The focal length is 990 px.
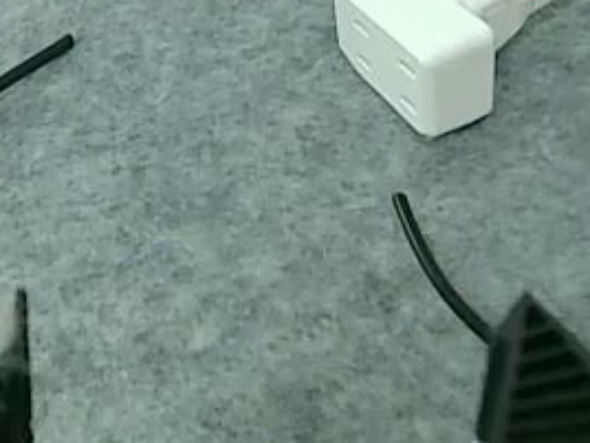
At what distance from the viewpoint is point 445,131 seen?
264mm

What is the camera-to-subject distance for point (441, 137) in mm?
266

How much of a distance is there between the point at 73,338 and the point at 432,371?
0.08 metres

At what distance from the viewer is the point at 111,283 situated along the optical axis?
0.815 feet

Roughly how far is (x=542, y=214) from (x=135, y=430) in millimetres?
108

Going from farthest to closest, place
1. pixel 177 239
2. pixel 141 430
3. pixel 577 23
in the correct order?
pixel 577 23 → pixel 177 239 → pixel 141 430

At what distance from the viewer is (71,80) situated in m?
0.30

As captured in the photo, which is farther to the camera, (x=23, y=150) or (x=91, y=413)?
(x=23, y=150)

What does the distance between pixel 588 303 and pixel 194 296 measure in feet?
0.29

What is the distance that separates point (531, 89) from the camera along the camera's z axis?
274 mm

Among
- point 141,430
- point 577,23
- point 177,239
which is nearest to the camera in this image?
point 141,430

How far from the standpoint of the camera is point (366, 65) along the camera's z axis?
0.899 feet

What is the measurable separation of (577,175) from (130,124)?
0.12 meters

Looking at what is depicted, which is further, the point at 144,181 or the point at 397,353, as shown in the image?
the point at 144,181

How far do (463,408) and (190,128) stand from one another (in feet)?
0.35

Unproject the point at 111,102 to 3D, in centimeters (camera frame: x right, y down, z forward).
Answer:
(-5.4, -3.5, 28.9)

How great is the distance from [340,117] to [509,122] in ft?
0.14

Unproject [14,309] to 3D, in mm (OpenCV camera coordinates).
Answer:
(-33, 10, 114)

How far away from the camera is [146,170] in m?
0.27

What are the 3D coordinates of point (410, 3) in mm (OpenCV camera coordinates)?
(29, -56, 259)

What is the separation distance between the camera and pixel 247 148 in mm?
271

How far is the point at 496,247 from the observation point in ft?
0.80
